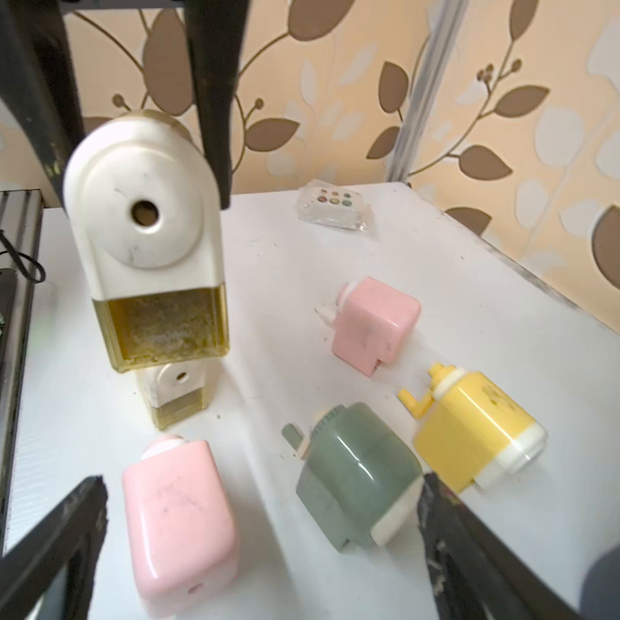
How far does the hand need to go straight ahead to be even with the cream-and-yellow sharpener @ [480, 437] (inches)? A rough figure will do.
5
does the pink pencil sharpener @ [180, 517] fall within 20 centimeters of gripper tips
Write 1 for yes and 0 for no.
1
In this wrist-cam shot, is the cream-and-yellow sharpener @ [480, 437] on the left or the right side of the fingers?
right
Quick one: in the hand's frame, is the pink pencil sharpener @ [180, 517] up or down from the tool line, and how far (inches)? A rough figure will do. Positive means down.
4
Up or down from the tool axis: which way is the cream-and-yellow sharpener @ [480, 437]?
down
